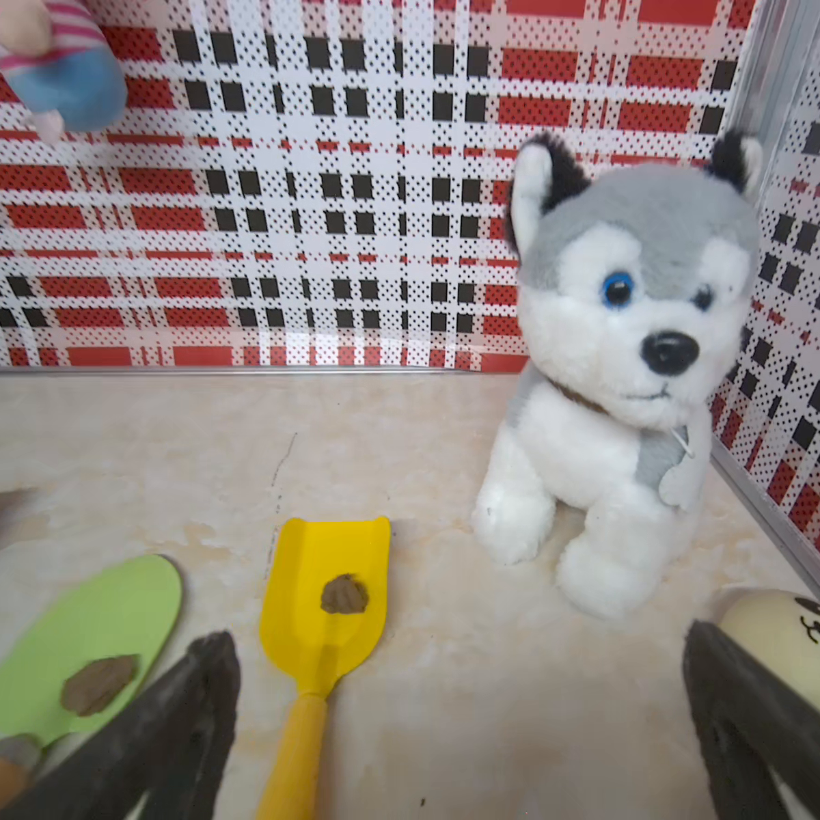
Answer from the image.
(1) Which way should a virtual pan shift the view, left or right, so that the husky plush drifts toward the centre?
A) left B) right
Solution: B) right
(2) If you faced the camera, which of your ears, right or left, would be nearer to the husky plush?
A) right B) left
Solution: B) left
